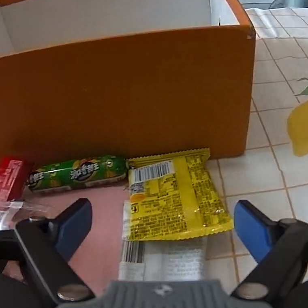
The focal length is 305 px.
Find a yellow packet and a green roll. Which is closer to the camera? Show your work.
Yellow packet: pixel (173, 196), depth ≈ 20.4 cm
Green roll: pixel (77, 174), depth ≈ 23.2 cm
Depths: 20.4 < 23.2
Closer: yellow packet
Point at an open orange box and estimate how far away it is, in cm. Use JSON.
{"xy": [87, 99], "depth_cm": 20.9}
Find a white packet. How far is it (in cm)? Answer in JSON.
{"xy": [165, 259], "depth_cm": 18.2}
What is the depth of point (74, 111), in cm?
21.7
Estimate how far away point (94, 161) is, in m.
0.236
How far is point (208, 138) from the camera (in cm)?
23.8
